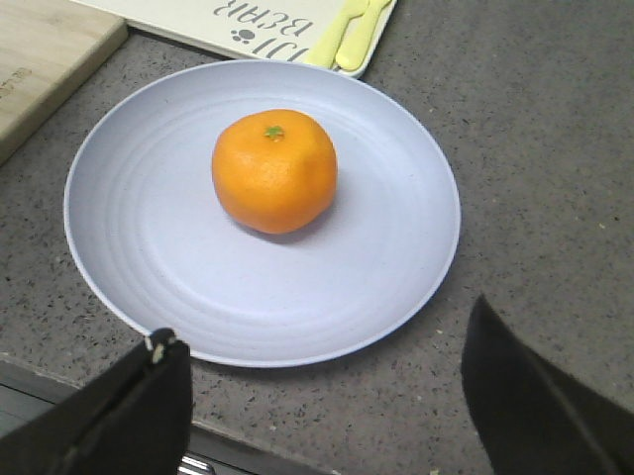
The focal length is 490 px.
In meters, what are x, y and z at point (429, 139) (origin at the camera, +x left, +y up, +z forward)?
(-0.076, 0.057, 0.321)

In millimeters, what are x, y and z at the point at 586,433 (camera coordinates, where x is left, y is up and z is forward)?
(-38, -29, 68)

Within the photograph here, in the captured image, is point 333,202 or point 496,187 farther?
point 496,187

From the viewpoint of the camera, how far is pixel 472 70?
421 millimetres

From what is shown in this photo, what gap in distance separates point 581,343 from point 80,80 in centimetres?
37.5

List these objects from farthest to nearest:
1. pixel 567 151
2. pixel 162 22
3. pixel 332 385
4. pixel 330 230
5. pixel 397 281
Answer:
1. pixel 162 22
2. pixel 567 151
3. pixel 330 230
4. pixel 397 281
5. pixel 332 385

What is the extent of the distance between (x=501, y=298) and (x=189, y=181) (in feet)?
0.69

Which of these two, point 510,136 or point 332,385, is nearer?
point 332,385

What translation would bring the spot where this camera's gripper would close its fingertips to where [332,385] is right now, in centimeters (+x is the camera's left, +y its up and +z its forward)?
(-0.7, -5.0, 13.6)

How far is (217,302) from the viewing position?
272mm

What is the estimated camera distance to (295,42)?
1.364ft

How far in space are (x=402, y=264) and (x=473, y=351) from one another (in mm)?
182

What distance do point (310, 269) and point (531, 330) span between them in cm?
13.2

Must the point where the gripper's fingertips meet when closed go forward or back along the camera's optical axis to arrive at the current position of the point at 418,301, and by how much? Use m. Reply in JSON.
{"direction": "forward", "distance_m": 0.135}

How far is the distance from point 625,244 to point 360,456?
0.23 meters

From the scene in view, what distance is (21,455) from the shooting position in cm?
6.6

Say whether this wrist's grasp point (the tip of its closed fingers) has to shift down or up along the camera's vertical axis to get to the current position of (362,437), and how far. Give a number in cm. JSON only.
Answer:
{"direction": "down", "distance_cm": 7.1}

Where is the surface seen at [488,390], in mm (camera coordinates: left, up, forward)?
(-36, -34, 100)

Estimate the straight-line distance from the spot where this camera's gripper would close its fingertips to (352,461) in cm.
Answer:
14.1

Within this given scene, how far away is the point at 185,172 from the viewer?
1.066ft

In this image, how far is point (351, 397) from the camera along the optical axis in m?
0.25

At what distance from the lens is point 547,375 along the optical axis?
0.280 feet

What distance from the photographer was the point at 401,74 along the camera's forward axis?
40.9 cm

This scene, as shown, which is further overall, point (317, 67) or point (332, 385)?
point (317, 67)

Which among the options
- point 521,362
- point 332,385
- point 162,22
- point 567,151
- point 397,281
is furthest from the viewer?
point 162,22

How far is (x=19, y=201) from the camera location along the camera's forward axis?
0.30 meters

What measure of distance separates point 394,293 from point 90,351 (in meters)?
0.16
